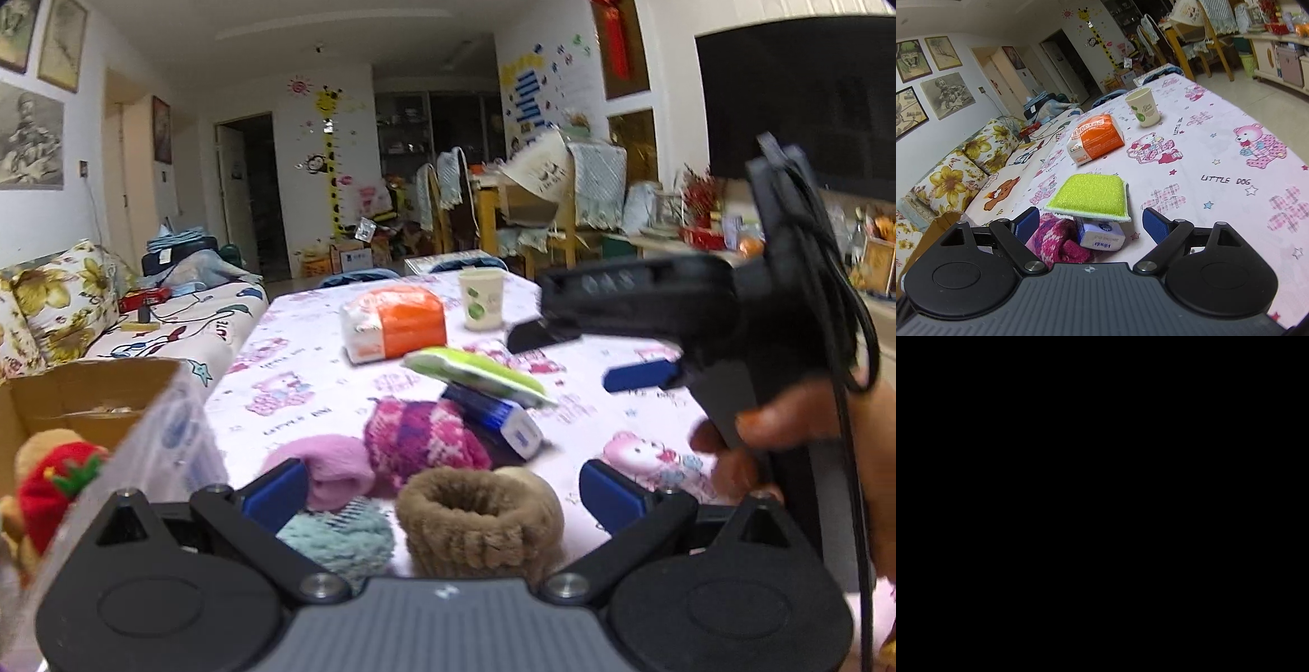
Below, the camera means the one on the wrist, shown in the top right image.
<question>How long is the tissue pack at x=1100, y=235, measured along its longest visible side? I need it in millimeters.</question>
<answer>Approximately 49 millimeters.</answer>
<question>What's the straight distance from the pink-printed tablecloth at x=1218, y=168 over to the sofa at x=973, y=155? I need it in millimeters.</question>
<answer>Approximately 1416 millimeters.</answer>
